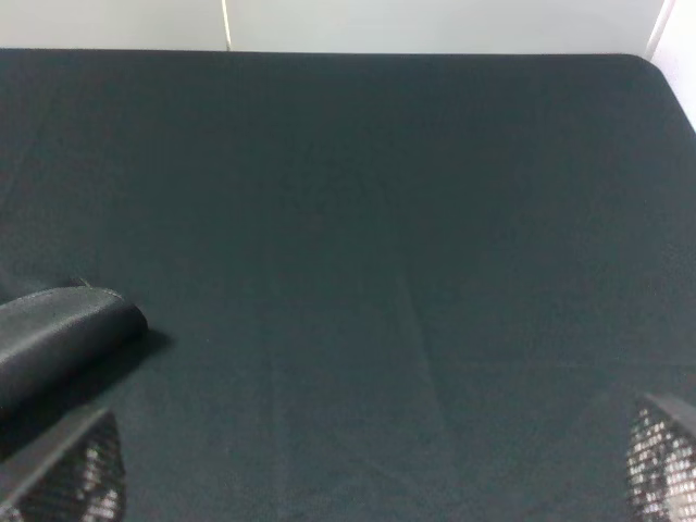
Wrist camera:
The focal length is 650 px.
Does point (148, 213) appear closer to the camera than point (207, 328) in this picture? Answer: Nope
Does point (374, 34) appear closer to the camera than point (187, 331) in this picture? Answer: Nope
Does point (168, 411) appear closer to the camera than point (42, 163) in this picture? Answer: Yep
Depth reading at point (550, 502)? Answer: 35.3 cm
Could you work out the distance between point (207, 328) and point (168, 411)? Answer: 6.2 cm
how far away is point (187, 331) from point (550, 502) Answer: 23.8 cm
